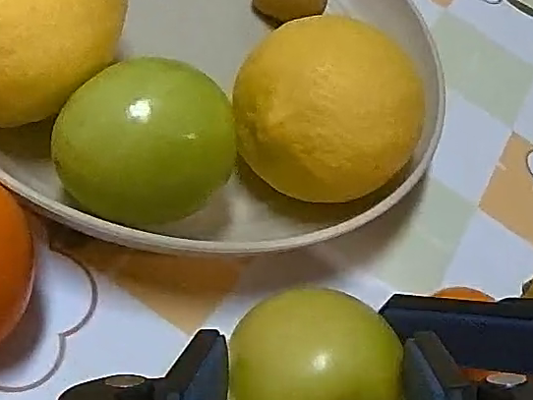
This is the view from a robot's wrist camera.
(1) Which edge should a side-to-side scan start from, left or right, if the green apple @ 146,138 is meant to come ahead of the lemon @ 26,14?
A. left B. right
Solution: B
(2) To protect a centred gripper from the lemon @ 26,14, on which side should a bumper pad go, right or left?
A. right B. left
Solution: B
